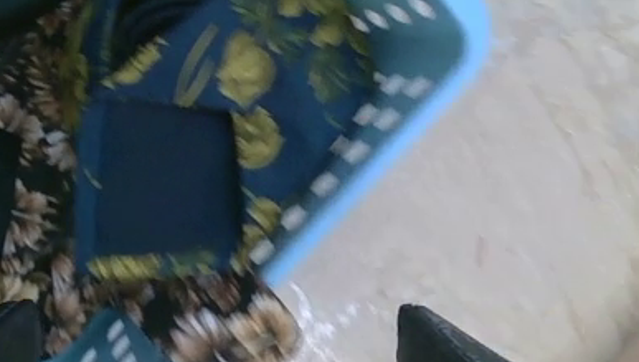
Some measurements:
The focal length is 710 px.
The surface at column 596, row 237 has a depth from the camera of thirty-six centimetres.
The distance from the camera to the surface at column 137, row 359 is twenty-three centimetres.
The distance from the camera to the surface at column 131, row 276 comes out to twenty centimetres.
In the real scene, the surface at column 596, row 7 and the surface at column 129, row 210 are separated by twenty-five centimetres, point to point.
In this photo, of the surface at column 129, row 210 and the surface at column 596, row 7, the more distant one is the surface at column 596, row 7.
